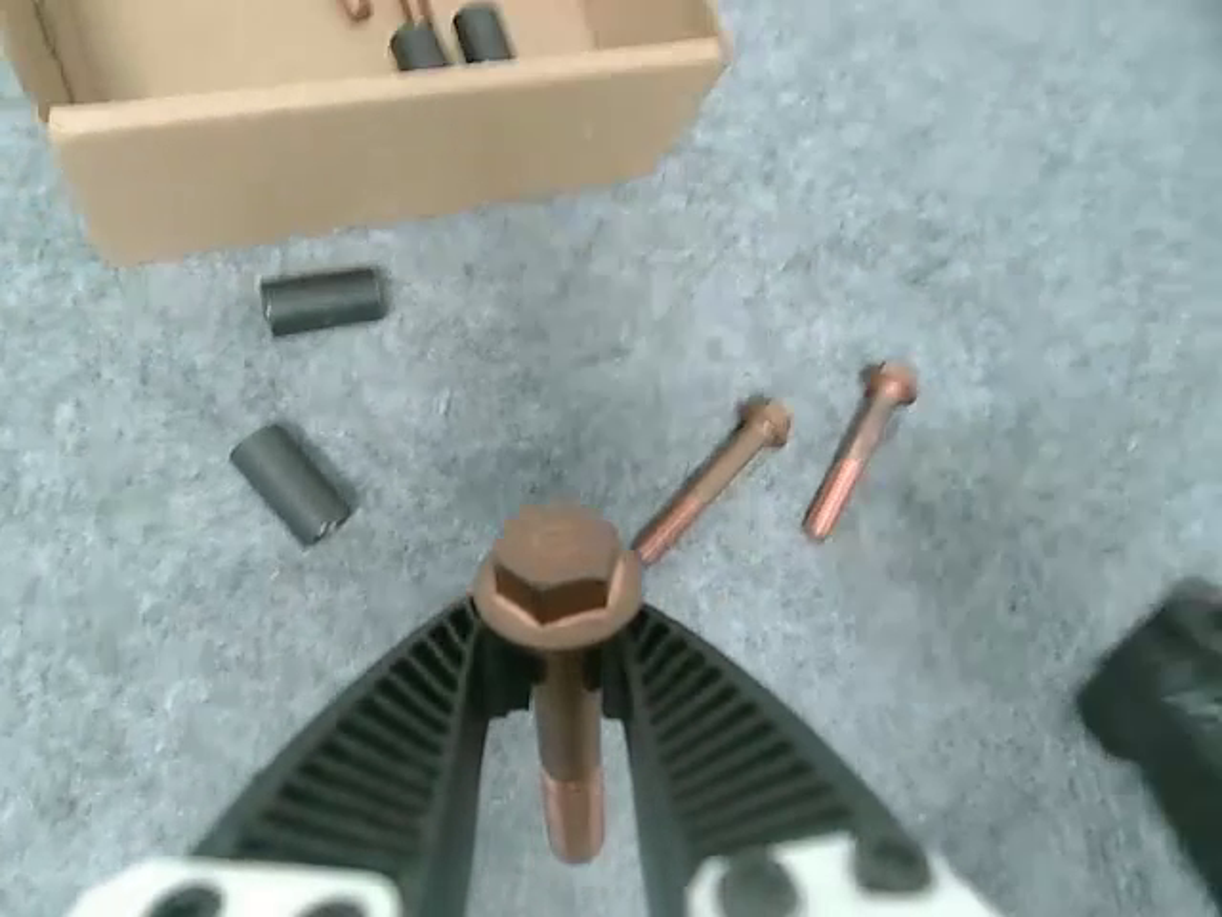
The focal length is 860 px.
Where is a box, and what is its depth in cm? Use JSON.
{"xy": [214, 123], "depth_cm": 21.2}
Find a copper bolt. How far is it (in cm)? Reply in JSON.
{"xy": [888, 381], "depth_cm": 32.3}
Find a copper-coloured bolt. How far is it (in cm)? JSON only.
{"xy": [766, 419], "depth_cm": 30.2}
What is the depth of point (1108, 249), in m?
0.398
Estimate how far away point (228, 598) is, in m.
0.246
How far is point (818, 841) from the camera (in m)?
0.075
